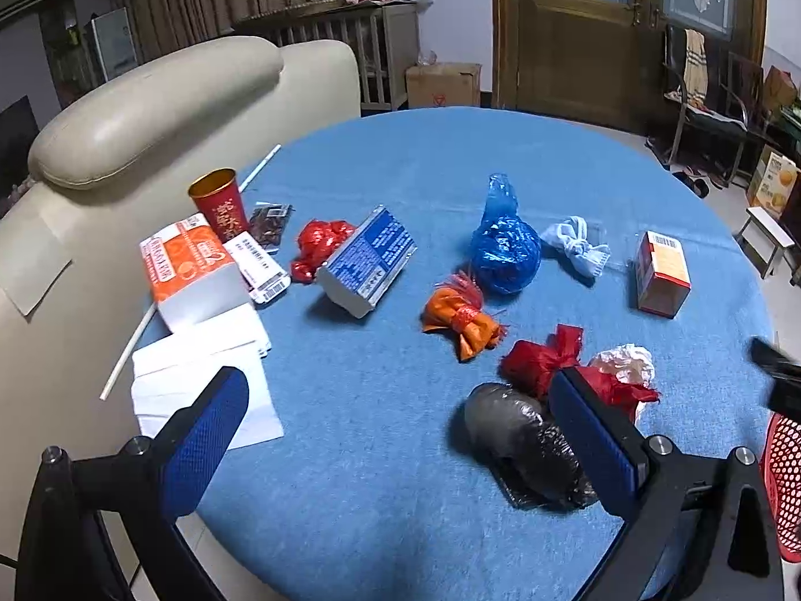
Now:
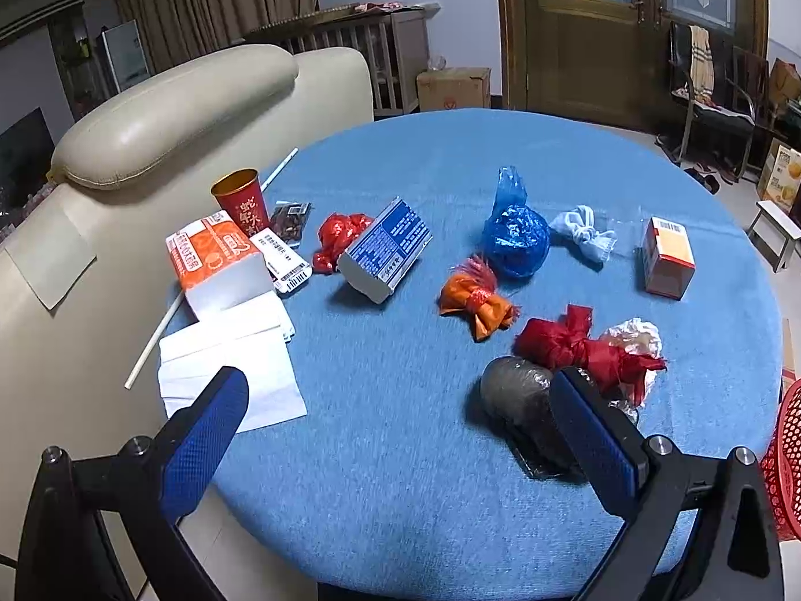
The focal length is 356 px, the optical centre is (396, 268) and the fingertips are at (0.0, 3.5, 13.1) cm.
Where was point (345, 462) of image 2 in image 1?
[323, 487]
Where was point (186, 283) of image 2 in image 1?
[158, 294]
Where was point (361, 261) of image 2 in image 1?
[340, 275]
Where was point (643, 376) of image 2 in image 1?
[634, 408]
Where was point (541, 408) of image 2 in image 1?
[527, 442]
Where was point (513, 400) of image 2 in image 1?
[499, 432]
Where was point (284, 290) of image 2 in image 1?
[261, 301]
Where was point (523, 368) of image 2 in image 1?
[509, 399]
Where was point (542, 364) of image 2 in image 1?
[530, 392]
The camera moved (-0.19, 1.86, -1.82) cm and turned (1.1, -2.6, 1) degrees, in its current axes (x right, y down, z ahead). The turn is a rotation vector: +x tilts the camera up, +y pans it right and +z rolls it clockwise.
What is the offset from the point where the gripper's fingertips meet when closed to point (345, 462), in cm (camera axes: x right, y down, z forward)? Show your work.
Match in image 1: (323, 487)
Lens distortion: too large to triangulate
Estimated depth ≈ 22.9 cm
Right of the camera ≈ -3.7 cm
Down from the camera ≈ 14.1 cm
From the fingertips = (right, down, depth) − fingertips = (-3.7, 14.1, 22.9) − (0.0, 3.5, 13.1) = (-3.7, 10.6, 9.8) cm
Is that point where the fingertips would close? no
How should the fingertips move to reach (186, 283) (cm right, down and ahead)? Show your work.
Match in image 1: (158, 294)
Lens distortion: too large to triangulate
Estimated depth ≈ 29.0 cm
Right of the camera ≈ -19.6 cm
Down from the camera ≈ 1.4 cm
From the fingertips = (right, down, depth) − fingertips = (-19.6, 1.4, 29.0) − (0.0, 3.5, 13.1) = (-19.6, -2.1, 15.9) cm
Is that point where the fingertips would close? no
